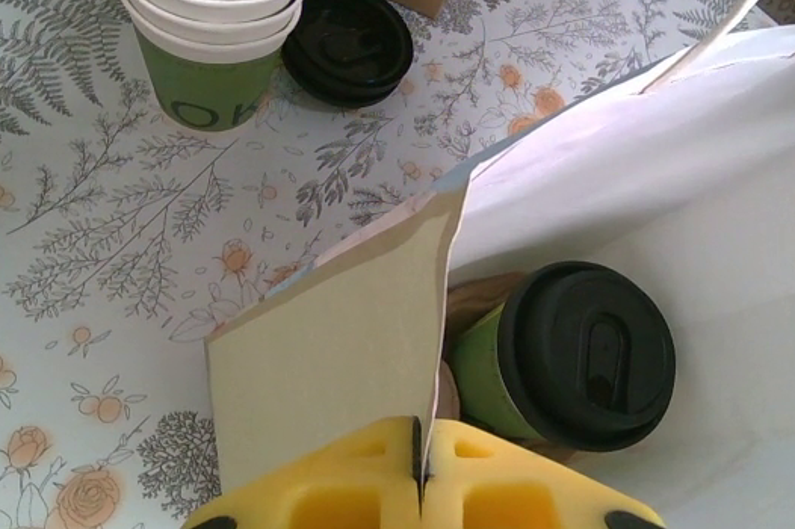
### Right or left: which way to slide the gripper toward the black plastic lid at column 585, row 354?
Right, that's it.

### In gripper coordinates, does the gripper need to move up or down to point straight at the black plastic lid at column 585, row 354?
Shift down.

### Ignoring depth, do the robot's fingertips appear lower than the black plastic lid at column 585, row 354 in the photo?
Yes.

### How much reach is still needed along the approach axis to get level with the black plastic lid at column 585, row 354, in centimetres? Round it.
It's 14 centimetres.

